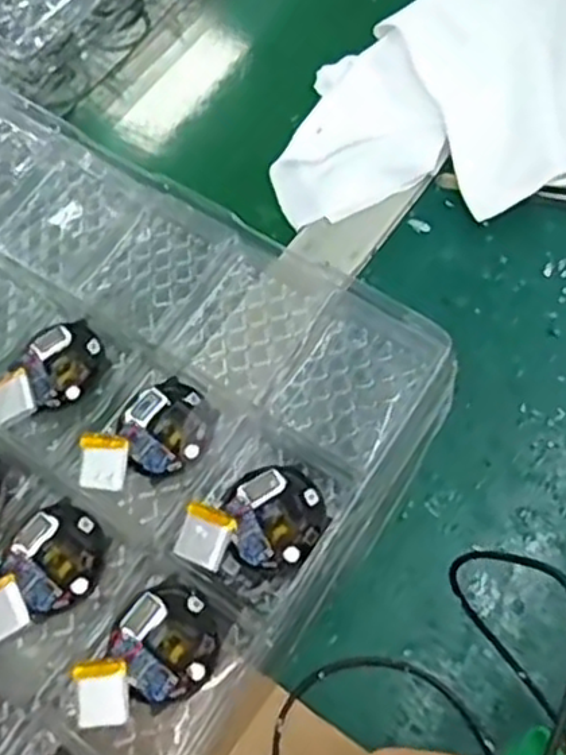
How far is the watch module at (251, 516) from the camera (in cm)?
34.3
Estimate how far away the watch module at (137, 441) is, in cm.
36.5
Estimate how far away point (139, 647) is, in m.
0.314
